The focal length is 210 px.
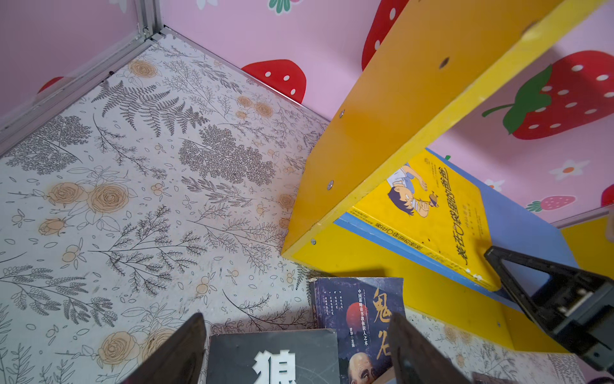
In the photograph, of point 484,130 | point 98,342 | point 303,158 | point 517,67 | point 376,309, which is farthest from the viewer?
point 484,130

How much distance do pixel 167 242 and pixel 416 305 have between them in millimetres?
404

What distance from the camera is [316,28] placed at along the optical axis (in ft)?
1.38

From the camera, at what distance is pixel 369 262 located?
369 millimetres

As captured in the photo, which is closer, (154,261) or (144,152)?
(154,261)

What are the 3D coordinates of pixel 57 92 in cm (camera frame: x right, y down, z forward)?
(-35.4, -15.3, 31.6)

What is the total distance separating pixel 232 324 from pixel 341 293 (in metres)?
0.15

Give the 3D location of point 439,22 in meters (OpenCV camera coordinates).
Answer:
(0.097, -0.114, 0.147)

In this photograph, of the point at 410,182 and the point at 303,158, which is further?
the point at 303,158

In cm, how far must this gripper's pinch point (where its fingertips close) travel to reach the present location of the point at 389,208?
17.0

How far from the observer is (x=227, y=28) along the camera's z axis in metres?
0.45

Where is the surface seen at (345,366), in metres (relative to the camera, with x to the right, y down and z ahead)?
(0.061, 0.199, 0.278)

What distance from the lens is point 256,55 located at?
0.48 meters

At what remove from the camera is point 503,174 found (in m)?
0.57

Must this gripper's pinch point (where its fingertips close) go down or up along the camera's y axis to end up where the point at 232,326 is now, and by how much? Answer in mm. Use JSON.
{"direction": "down", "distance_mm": 91}

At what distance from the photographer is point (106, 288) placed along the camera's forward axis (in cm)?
23.0

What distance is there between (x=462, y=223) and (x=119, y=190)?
1.430 ft

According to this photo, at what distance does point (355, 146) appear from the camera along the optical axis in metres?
0.20

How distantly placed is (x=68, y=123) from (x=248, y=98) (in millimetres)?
278

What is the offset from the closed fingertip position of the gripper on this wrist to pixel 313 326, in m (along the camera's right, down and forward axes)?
(0.022, 0.111, 0.205)

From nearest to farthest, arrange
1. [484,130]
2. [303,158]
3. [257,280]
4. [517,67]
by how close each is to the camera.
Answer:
1. [517,67]
2. [257,280]
3. [303,158]
4. [484,130]

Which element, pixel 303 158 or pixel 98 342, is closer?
pixel 98 342

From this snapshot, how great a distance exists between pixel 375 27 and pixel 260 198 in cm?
36.7

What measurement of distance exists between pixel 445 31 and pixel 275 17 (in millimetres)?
392

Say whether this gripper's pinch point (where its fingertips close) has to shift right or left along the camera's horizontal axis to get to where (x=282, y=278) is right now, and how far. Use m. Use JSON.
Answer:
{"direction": "left", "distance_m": 0.022}

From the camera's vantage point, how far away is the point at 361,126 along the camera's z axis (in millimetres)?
210

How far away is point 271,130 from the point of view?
43.5 centimetres
